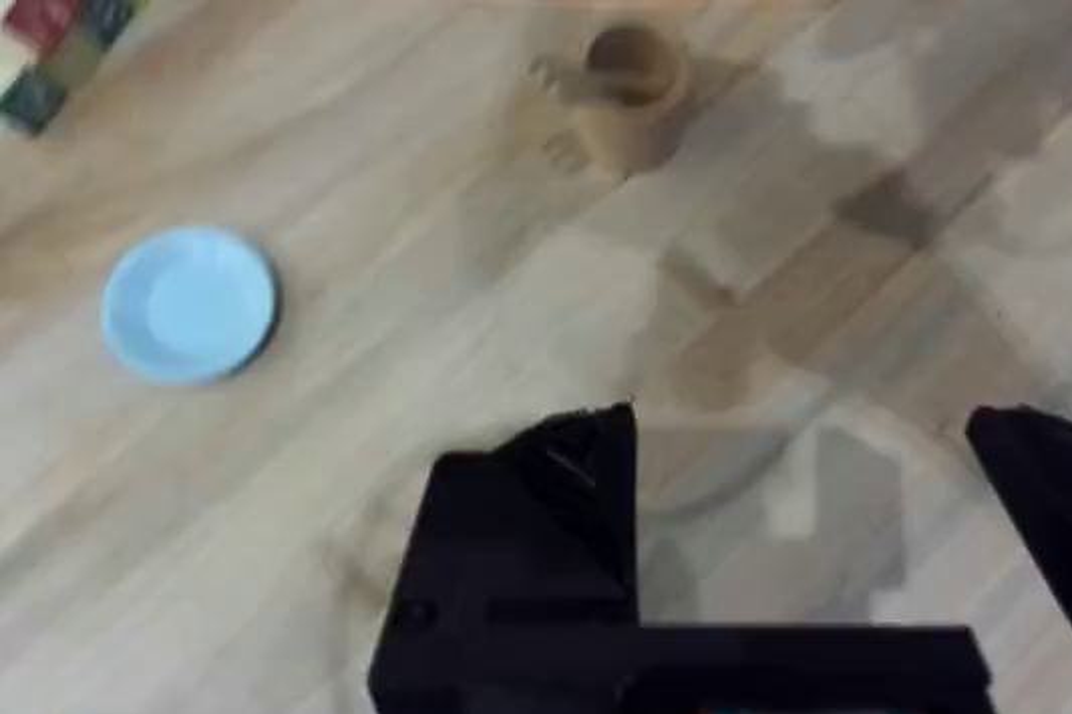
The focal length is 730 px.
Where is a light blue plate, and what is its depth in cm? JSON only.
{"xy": [190, 302], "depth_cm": 36.1}
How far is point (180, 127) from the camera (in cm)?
38.4
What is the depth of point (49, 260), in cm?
36.5
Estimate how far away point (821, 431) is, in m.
0.373
